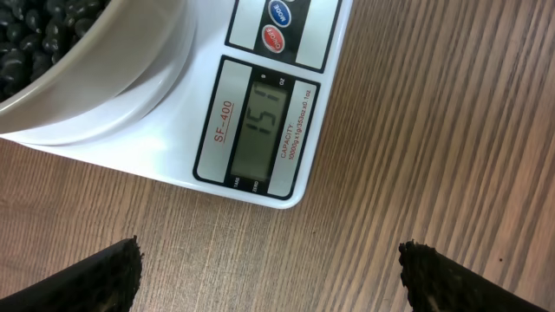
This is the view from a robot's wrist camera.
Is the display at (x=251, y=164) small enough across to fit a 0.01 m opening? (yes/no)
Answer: No
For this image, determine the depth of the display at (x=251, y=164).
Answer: The depth is 0.154 m.
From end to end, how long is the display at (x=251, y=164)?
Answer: 0.051 m or so.
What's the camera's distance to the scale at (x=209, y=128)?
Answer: I'd estimate 0.150 m.
